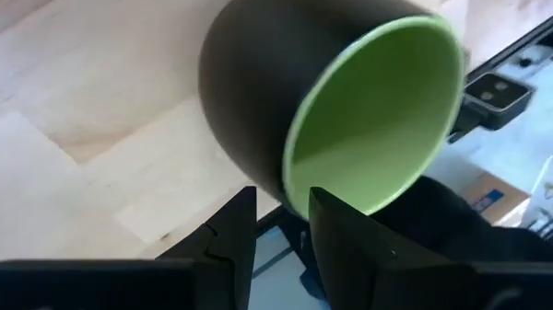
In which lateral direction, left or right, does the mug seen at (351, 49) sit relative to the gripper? right
